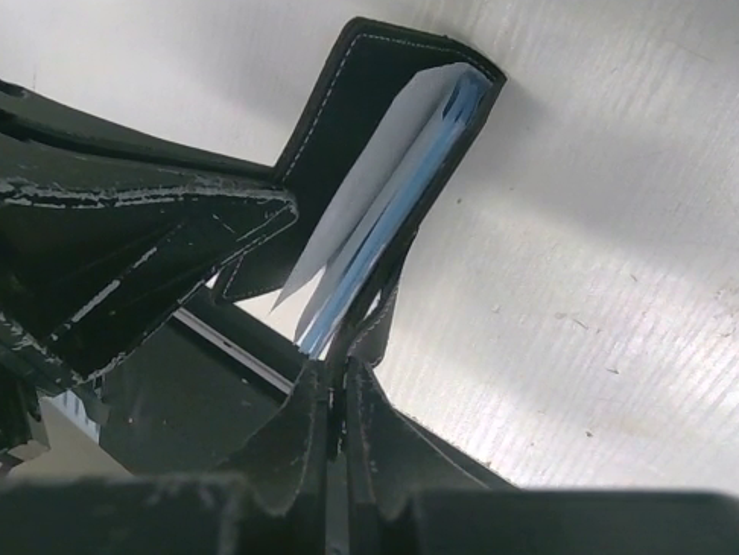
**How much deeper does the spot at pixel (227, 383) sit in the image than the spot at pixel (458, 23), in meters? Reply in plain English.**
Along the optical axis, the spot at pixel (227, 383) is offset behind the spot at pixel (458, 23) by 0.100 m.

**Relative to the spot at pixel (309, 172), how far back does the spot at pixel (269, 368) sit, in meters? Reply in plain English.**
The difference in camera distance, the spot at pixel (269, 368) minus the spot at pixel (309, 172), is 0.128 m.

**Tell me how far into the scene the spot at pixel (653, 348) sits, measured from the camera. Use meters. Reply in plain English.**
From where the picture was taken, the spot at pixel (653, 348) is about 0.220 m away.

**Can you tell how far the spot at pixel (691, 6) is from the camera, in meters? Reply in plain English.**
As far as I can tell, the spot at pixel (691, 6) is 0.189 m from the camera.

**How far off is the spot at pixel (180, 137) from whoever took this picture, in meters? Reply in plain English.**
The camera is separated from the spot at pixel (180, 137) by 0.290 m.

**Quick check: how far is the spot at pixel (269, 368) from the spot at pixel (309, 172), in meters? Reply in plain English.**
Taking depth into account, the spot at pixel (269, 368) and the spot at pixel (309, 172) are 0.154 m apart.

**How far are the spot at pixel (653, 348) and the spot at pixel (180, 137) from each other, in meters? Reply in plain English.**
The vector from the spot at pixel (653, 348) to the spot at pixel (180, 137) has a length of 0.227 m.

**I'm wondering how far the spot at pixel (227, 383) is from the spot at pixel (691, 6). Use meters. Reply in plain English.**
The distance separating the spot at pixel (691, 6) and the spot at pixel (227, 383) is roughly 0.259 m.

